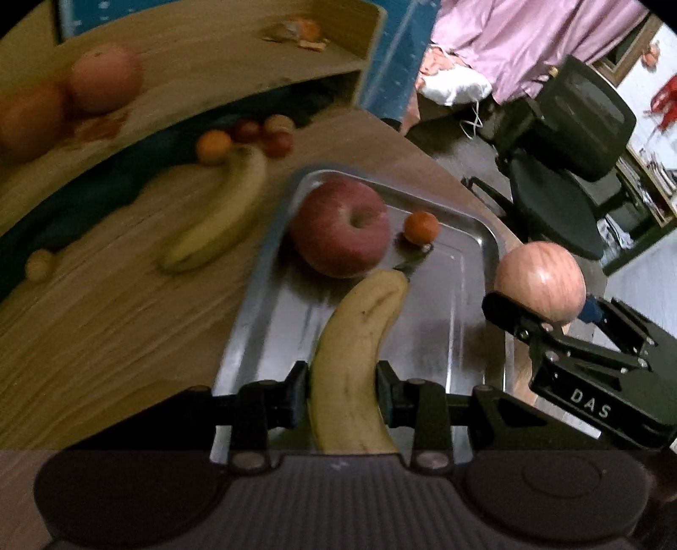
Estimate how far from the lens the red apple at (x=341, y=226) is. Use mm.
It's about 194 mm away.
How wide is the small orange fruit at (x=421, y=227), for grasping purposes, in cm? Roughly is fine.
3 cm wide.
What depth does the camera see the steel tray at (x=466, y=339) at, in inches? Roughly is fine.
I'd estimate 9 in.
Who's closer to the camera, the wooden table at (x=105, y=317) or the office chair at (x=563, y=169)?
Looks like the wooden table.
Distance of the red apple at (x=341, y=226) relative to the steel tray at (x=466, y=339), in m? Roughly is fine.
Somewhere around 0.13 m.
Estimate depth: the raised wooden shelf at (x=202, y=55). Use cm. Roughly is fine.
About 23 cm.
